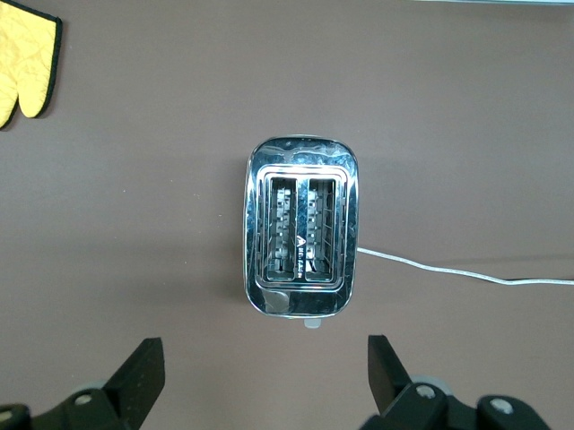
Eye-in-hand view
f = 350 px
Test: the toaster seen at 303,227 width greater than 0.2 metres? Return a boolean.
False
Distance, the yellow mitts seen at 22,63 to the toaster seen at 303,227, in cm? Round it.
57 centimetres.
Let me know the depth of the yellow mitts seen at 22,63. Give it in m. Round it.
0.60 metres.
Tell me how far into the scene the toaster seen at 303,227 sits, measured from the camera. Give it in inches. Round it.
19 inches.
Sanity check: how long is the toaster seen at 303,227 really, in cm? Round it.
24 centimetres.
